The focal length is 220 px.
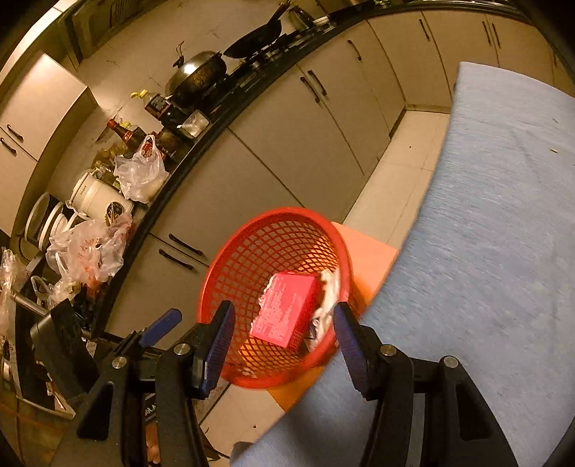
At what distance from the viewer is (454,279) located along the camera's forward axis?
0.126 meters

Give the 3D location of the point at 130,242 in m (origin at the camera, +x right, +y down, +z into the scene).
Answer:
(-0.442, 0.019, 0.516)

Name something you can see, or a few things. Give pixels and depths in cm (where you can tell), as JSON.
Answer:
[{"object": "blue cloth", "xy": [498, 233]}, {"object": "white cooker pot", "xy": [96, 198], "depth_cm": 58.3}]

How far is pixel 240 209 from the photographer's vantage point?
726 millimetres

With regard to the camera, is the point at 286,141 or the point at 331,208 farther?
the point at 331,208

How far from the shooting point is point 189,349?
0.071m

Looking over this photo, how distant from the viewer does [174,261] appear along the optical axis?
617mm

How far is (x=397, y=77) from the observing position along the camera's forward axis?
1.065m

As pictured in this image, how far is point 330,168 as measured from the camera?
0.944m

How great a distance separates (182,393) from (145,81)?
1255 mm

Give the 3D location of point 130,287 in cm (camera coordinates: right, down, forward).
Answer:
(-48.6, 15.9, 54.6)

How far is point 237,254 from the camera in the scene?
30.9 cm

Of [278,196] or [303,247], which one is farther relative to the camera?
[278,196]

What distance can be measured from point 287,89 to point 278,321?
755 millimetres

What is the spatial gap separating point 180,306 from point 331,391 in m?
0.692

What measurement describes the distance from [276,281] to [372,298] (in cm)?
18.7

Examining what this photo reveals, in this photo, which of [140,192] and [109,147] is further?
[109,147]

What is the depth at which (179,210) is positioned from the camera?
594 millimetres
